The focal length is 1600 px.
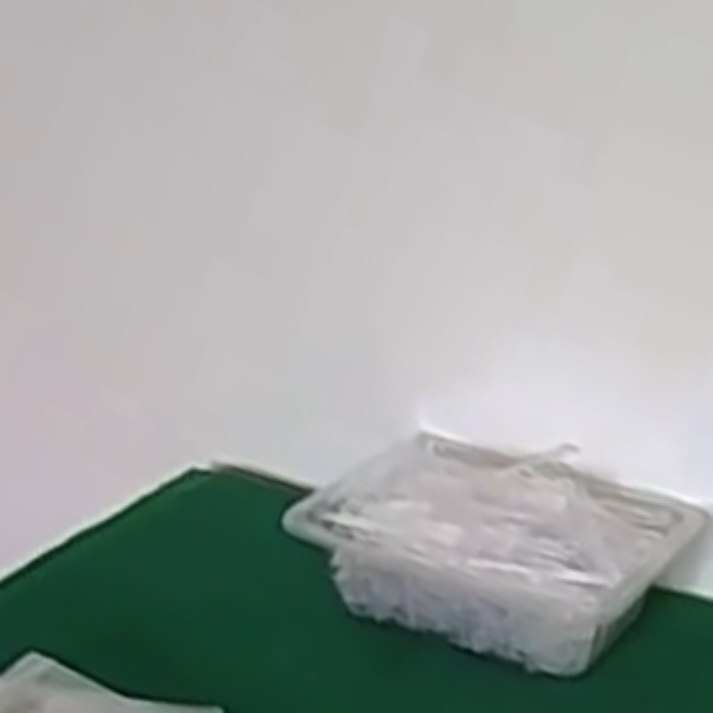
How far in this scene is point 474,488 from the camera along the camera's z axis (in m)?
0.792

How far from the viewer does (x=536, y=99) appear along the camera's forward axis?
0.914 meters

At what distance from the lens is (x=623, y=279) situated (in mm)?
911

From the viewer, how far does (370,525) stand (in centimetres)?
77.1

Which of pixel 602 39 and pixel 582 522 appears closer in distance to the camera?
pixel 582 522

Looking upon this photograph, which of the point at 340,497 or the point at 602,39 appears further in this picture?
the point at 602,39

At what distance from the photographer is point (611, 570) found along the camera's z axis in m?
0.728

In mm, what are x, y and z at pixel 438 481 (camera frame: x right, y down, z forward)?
(42, 63, 804)

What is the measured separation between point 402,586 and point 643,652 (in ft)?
0.390

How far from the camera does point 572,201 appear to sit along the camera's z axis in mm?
911

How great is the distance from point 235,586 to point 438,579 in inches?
5.11

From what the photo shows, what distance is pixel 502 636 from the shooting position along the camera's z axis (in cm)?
73.1

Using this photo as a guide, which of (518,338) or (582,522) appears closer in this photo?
(582,522)

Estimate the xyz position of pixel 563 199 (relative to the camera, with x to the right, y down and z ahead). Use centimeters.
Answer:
(11.9, -9.0, 91.1)

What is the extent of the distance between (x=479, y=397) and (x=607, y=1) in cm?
23.5

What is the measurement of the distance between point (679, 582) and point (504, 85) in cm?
30.5

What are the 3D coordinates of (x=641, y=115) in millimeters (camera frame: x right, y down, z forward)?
(162, -138, 906)

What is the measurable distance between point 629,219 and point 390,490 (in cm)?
22.7

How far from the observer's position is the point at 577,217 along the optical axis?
0.911 metres

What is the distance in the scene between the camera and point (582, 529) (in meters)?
0.755

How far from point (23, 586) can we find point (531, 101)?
38.6 cm
